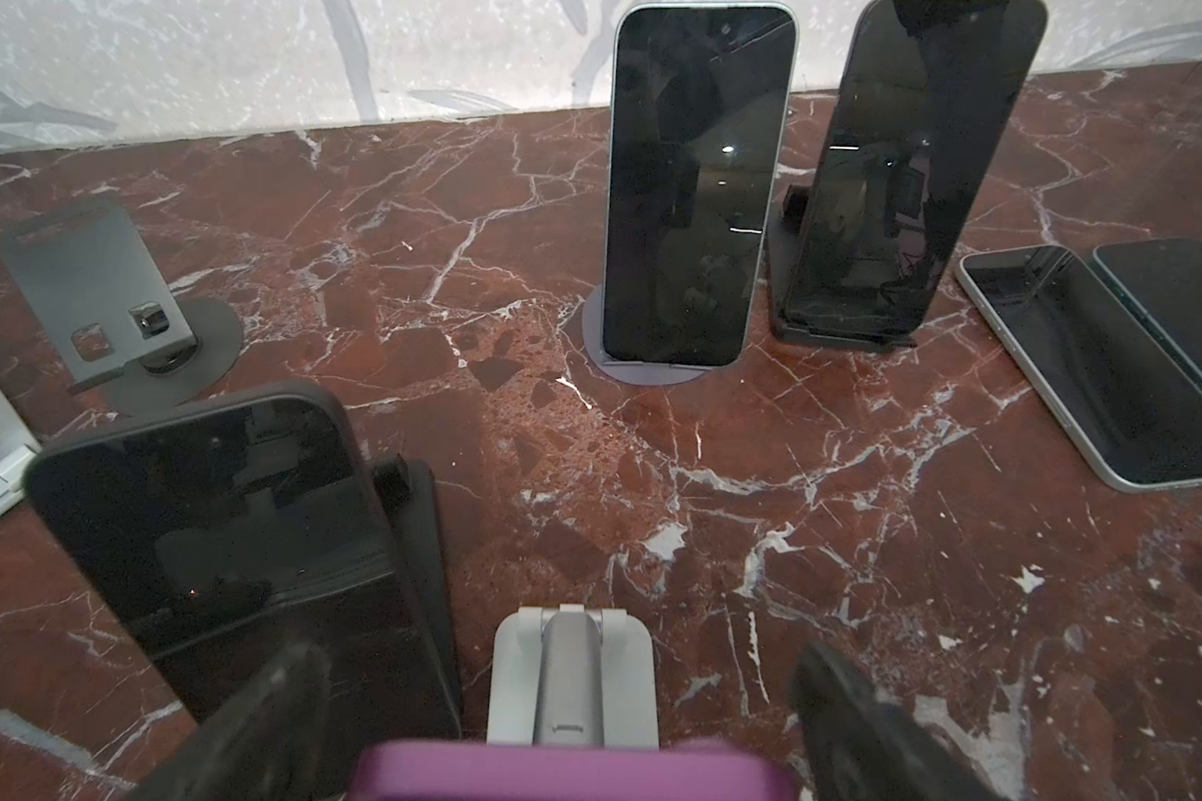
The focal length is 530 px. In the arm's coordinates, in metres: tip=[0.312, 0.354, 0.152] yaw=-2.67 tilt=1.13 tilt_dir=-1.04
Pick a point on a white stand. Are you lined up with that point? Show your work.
White stand: at (555, 669)
Spot straight below the gripper: (578, 721)
Offset right in the image: about -0.009 m
Offset up in the image: about 0.016 m
Image right, in the arm's axes = (cos(yaw), sin(yaw)) = (cos(-2.67), sin(-2.67)) = (-0.891, -0.454)
Image up, in the arm's axes = (-sin(yaw), cos(yaw)) = (0.454, -0.891)
Move = offset right * image right + offset up * image up = -0.009 * (-0.891, -0.454) + 0.016 * (0.454, -0.891) = (0.015, -0.010) m
Goal = tip + move = (0.312, 0.354) + (0.015, -0.010) = (0.327, 0.344) m
Distance to move = sqrt(0.015^2 + (-0.010)^2) = 0.018 m
Lined up (within 0.02 m)? 0.018 < 0.02, so yes
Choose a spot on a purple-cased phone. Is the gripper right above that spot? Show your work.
Purple-cased phone: at (569, 788)
Spot straight below the gripper: (578, 721)
Offset right in the image: about 0.004 m
Offset up in the image: about -0.017 m
Image right, in the arm's axes = (cos(yaw), sin(yaw)) = (cos(-2.67), sin(-2.67)) = (-0.891, -0.454)
Image up, in the arm's axes = (-sin(yaw), cos(yaw)) = (0.454, -0.891)
Move = offset right * image right + offset up * image up = 0.004 * (-0.891, -0.454) + (-0.017) * (0.454, -0.891) = (-0.011, 0.013) m
Goal = tip + move = (0.312, 0.354) + (-0.011, 0.013) = (0.301, 0.367) m
Distance to move = sqrt((-0.011)^2 + 0.013^2) = 0.017 m
Lined up (within 0.02 m)? 0.017 < 0.02, so yes
